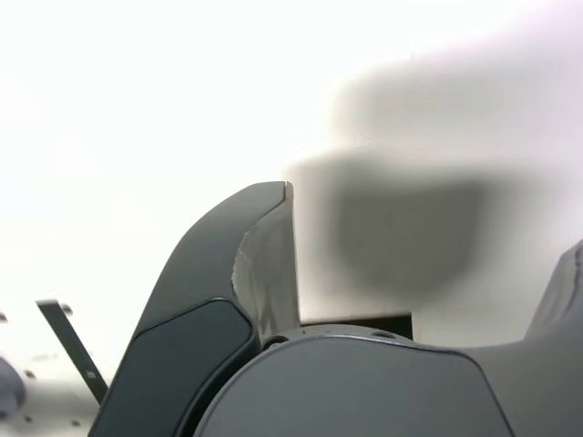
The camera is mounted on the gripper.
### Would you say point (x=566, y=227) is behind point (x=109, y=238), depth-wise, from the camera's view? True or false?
False

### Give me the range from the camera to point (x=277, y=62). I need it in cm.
18.7 cm

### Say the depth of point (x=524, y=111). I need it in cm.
18.3 cm

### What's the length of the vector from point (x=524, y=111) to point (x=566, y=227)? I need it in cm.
7.7 cm

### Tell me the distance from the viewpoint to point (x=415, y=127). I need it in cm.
19.3 cm

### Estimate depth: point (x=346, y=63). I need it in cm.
18.4 cm

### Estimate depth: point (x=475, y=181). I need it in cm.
20.2 cm

